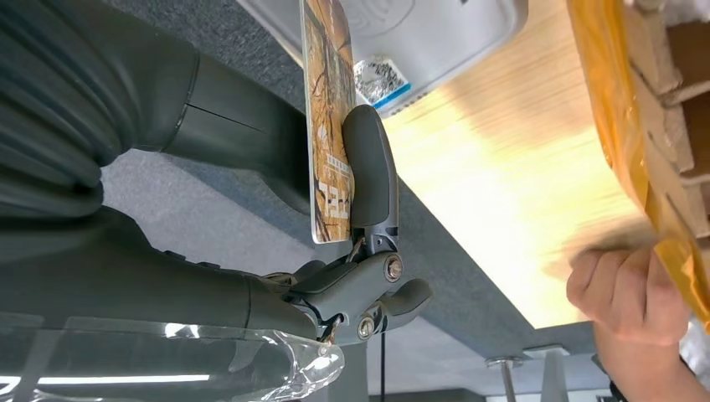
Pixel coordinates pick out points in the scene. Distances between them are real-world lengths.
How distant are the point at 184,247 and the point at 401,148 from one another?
6.674 ft

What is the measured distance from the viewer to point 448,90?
0.209 meters

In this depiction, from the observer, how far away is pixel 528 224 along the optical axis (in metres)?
0.309

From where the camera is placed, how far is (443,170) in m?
0.262

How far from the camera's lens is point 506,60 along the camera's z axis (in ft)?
0.630

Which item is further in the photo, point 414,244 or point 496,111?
point 414,244

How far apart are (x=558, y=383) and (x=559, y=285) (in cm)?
296.4

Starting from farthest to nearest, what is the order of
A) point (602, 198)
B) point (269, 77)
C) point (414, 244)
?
point (414, 244) → point (269, 77) → point (602, 198)

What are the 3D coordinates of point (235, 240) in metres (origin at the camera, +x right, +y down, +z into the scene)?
(-0.634, 0.187, 1.933)

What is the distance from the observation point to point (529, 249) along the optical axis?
13.33 inches

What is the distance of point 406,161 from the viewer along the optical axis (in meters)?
0.257

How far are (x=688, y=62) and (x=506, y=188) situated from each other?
179mm

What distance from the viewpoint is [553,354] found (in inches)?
112.22

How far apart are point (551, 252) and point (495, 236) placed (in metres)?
0.065

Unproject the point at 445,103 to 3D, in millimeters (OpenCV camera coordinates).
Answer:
(55, -62, 216)

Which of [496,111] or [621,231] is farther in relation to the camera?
[621,231]

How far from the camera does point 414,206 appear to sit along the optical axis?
59.41 inches

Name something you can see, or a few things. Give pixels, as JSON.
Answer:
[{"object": "card reader", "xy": [435, 25]}]
